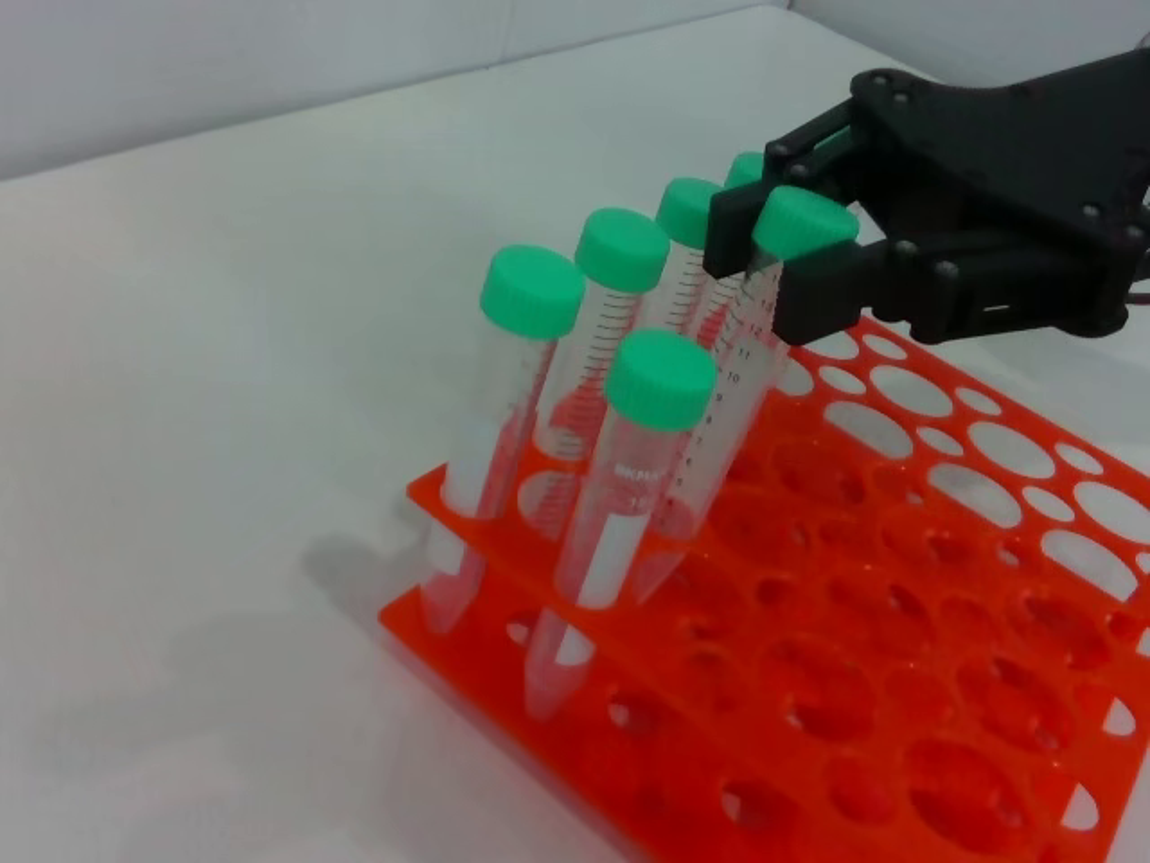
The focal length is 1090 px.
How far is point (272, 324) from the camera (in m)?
0.379
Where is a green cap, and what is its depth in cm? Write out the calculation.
Pixel: (660, 382)
Edge pixels: (615, 363), (709, 398)
Span in the image = sqrt((709 - 615)**2 + (398 - 363)**2) = 100 px
True span ~ 1.9 cm
Depth = focal length * true span / span in the image = 1090 * 1.9 / 100 = 20.7 cm
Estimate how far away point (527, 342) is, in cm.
22.5
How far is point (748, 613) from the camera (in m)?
0.258
